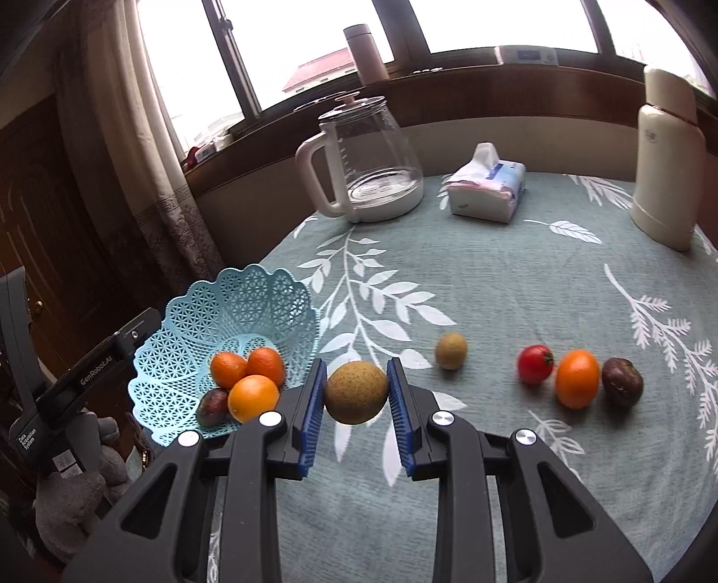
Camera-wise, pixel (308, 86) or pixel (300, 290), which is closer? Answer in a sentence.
Between pixel (308, 86) and pixel (300, 290), the lens is nearest to pixel (300, 290).
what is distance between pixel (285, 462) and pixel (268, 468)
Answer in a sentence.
Measured in 3D, the distance from pixel (285, 462) to pixel (268, 468) is 0.6 cm.
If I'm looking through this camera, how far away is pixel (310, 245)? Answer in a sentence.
The depth of pixel (310, 245) is 41.9 cm.
